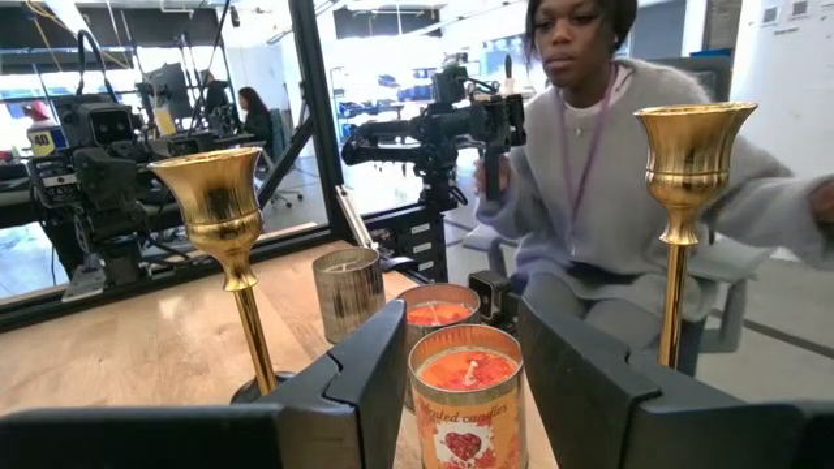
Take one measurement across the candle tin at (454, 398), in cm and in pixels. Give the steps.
Physical size: about 6.8 cm
Opposite edges: (415, 400), (523, 395)
Apparent size = sqrt((523 - 415)^2 + (400 - 395)^2) = 108 px
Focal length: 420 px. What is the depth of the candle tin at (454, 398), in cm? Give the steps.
Distance = focal length * physical size / apparent size = 420 * 6.8 / 108 = 26.4 cm
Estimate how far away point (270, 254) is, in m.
0.769
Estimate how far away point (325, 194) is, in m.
0.798
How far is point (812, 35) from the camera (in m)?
1.645
